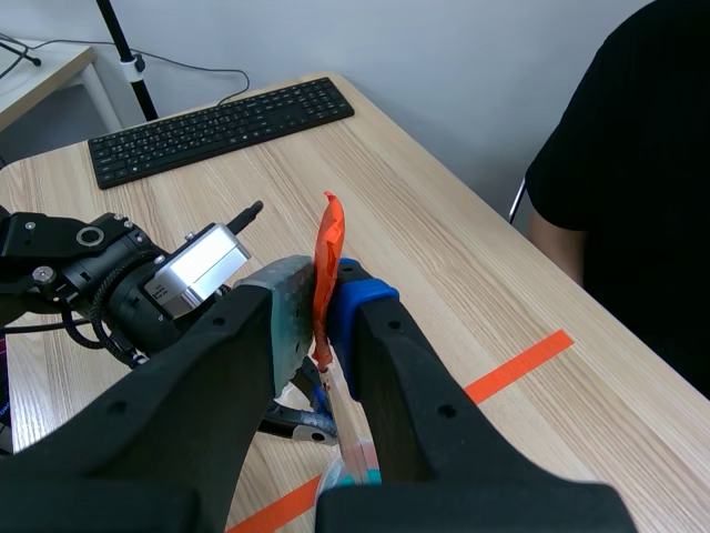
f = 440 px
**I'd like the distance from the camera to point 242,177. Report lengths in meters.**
About 0.653 m

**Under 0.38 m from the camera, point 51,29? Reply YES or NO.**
NO

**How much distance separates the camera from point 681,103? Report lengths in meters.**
About 0.421 m

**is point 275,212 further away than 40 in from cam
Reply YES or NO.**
NO

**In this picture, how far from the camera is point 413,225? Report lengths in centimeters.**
About 58.7 cm

